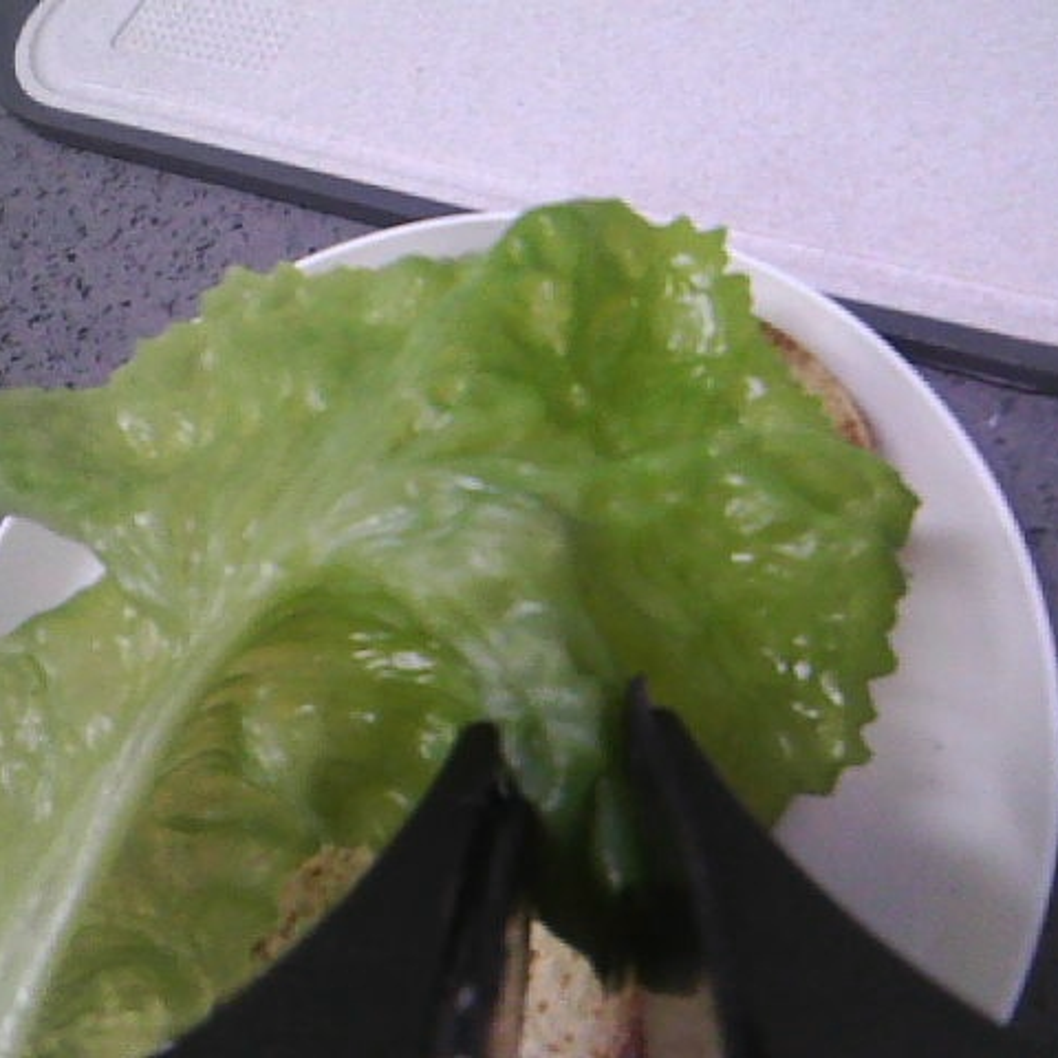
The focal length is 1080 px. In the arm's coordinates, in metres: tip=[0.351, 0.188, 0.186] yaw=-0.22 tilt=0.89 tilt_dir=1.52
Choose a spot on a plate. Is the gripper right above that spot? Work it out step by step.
Plate: at (935, 838)
Going straight down, the gripper lands at: (581, 801)
Gap right in the image: about 0.041 m
Gap up in the image: about 0.005 m, after correcting for the viewing angle (in raw pixels, the point is below the landing spot)
Image right, in the arm's axes = (cos(yaw), sin(yaw)) = (cos(-0.22), sin(-0.22)) = (0.976, -0.218)
Image up, in the arm's axes = (-sin(yaw), cos(yaw)) = (0.218, 0.976)
Move = gap right * image right + gap up * image up = 0.041 * (0.976, -0.218) + 0.005 * (0.218, 0.976) = (0.041, -0.004) m
Goal = tip + move = (0.351, 0.188) + (0.041, -0.004) = (0.392, 0.184) m
Length of the move = sqrt(0.041^2 + (-0.004)^2) = 0.041 m
Lined up (within 0.02 m)? 0.041 >= 0.02, so no
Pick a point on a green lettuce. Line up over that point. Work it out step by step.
Green lettuce: at (395, 505)
Going straight down, the gripper lands at: (581, 801)
Gap right in the image: about -0.017 m
Gap up in the image: about 0.028 m
Image right, in the arm's axes = (cos(yaw), sin(yaw)) = (cos(-0.22), sin(-0.22)) = (0.976, -0.218)
Image up, in the arm's axes = (-sin(yaw), cos(yaw)) = (0.218, 0.976)
Move = gap right * image right + gap up * image up = -0.017 * (0.976, -0.218) + 0.028 * (0.218, 0.976) = (-0.010, 0.031) m
Goal = tip + move = (0.351, 0.188) + (-0.010, 0.031) = (0.341, 0.219) m
Length of the move = sqrt((-0.010)^2 + 0.031^2) = 0.033 m
Lined up before the move (within 0.02 m)? 0.033 >= 0.02, so no
